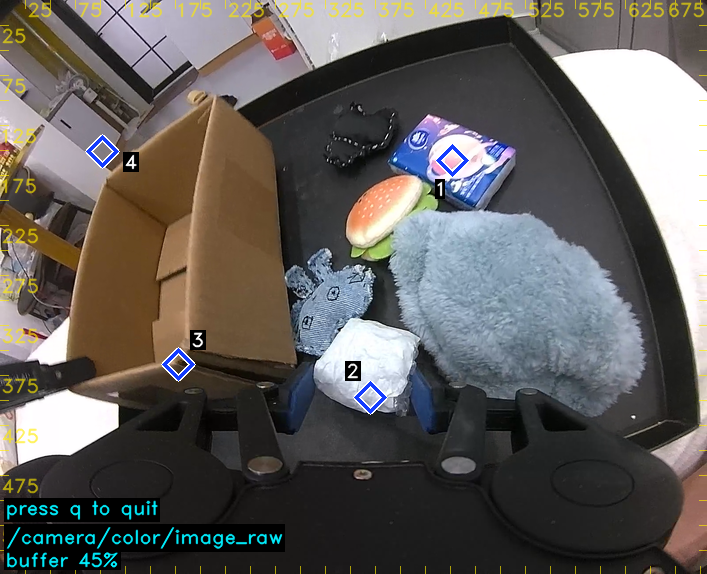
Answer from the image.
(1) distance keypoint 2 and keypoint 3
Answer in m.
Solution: 0.083 m.
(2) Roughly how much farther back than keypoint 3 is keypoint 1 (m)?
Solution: 0.070 m.
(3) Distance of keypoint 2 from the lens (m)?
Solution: 0.126 m.
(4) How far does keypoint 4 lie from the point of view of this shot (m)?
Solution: 1.750 m.
